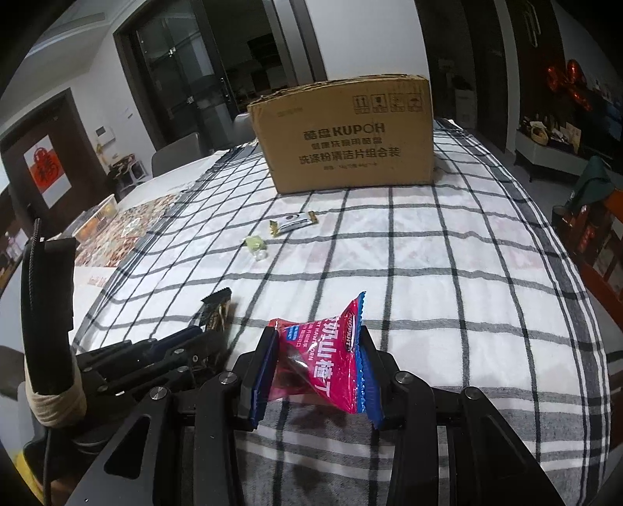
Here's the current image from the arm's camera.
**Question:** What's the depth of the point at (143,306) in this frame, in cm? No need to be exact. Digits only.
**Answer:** 26

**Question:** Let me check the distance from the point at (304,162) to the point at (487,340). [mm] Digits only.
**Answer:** 298

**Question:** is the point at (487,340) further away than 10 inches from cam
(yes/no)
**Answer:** no

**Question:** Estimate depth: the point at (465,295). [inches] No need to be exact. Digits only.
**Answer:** 7

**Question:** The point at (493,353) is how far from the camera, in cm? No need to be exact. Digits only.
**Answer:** 13

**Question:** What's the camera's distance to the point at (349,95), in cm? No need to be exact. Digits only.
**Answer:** 22

